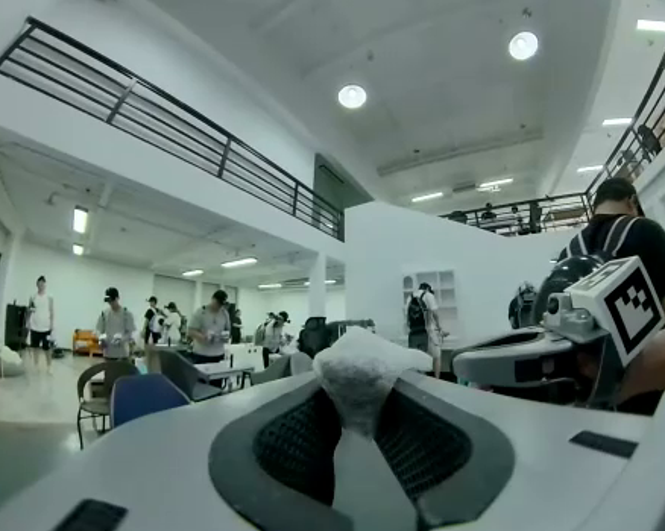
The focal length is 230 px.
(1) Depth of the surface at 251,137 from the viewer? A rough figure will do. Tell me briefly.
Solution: 3.8 m.
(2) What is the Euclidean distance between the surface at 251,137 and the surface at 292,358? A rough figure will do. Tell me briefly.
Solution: Straight line: 3.8 m.
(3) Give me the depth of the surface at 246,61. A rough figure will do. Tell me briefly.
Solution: Approximately 3.5 m.
